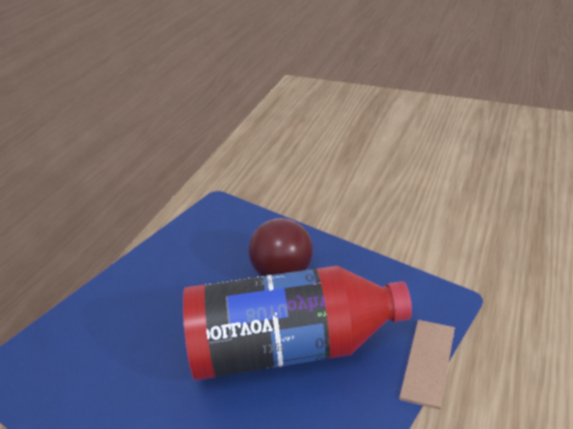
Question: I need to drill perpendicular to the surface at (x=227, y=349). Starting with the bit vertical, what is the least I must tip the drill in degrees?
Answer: 69 deg.

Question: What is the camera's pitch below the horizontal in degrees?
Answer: 38 deg.

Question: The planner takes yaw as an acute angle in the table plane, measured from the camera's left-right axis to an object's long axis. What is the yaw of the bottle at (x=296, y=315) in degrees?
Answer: 7 deg.

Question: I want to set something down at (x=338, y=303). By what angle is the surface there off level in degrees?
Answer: 34 deg.

